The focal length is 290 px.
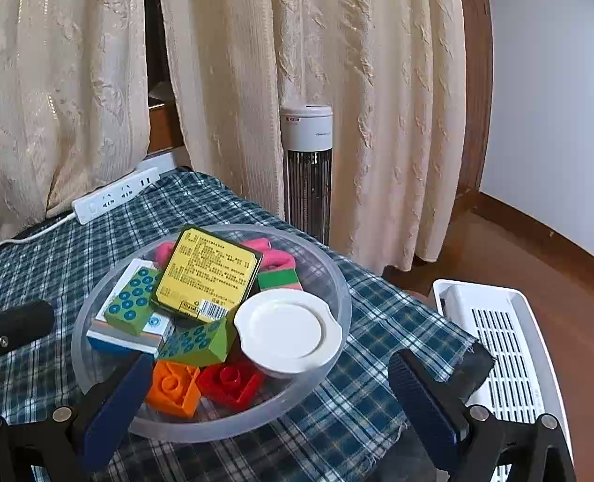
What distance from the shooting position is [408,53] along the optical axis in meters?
0.80

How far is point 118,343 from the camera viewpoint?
0.17m

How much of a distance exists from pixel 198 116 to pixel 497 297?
2.288 ft

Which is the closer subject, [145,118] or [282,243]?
[282,243]

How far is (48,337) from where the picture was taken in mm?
201

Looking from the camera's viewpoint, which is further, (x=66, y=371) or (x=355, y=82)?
(x=355, y=82)

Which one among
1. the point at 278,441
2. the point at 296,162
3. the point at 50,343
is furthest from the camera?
the point at 296,162

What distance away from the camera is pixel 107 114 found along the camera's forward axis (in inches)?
14.47

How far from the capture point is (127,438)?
13.3 centimetres

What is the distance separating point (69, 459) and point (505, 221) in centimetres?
264.7

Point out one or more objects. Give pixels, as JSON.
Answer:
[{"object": "filled clear bowl", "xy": [336, 286]}]

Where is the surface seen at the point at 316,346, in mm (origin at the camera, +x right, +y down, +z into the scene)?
(12, 61, 162)

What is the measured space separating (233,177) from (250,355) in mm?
554

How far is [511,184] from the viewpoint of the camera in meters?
1.83

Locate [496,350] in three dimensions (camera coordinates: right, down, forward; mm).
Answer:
(298, 149, 327)

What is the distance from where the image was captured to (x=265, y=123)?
1.761 ft

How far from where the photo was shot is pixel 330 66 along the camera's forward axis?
0.72 meters

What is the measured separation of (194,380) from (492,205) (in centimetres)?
257.8
